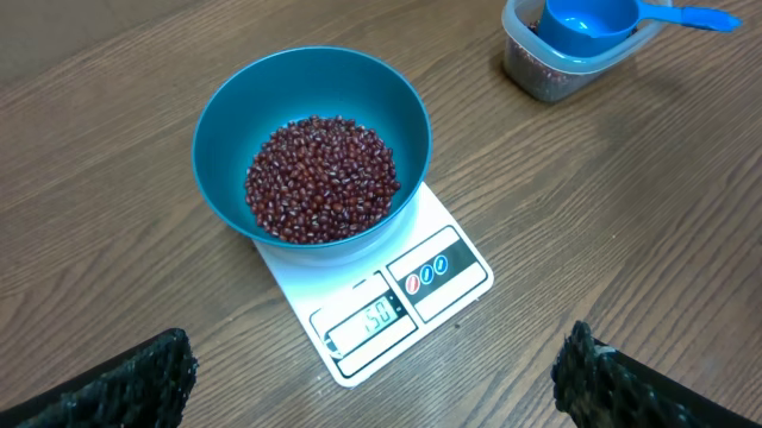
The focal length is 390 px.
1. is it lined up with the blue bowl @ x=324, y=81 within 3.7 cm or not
No
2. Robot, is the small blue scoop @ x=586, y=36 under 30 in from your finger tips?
Yes
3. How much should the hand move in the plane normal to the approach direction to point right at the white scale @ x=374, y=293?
0.6 cm left / 11.9 cm down
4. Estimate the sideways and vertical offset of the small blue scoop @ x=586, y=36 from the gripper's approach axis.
18.6 cm right / 6.5 cm up
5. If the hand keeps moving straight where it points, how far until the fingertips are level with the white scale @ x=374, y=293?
17.9 cm
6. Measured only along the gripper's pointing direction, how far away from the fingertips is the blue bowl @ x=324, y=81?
27.0 cm
